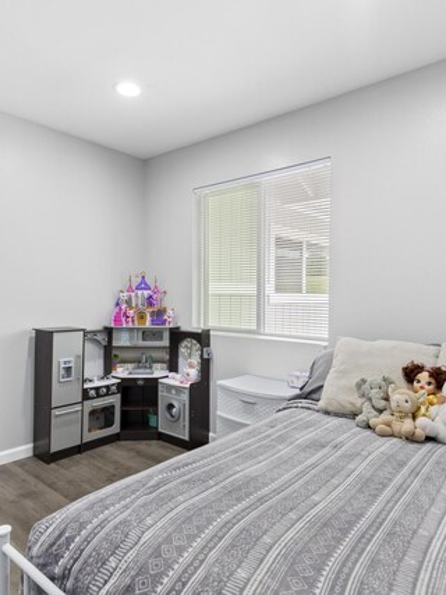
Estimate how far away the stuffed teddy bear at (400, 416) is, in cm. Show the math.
Edges: (394, 384), (395, 437)
Real size ≈ 24.2 cm
Apparent size = sqrt((395 - 394)^2 + (437 - 384)^2) = 53 px
Focal length ≈ 410 px
Distance = focal length * real size / apparent size = 410 * 24.2 / 53 = 187.2 cm
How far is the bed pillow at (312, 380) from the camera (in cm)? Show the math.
Edges: (331, 350), (302, 399)
Real size ≈ 34.0 cm
Apparent size = sqrt((331 - 302)^2 + (399 - 350)^2) = 57 px
Distance = focal length * real size / apparent size = 410 * 34.0 / 57 = 244.6 cm
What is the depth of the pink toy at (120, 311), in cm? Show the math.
Edges: (119, 290), (119, 327)
Real size ≈ 33.4 cm
Apparent size = 327 - 290 = 37 px
Distance = focal length * real size / apparent size = 410 * 33.4 / 37 = 370.1 cm
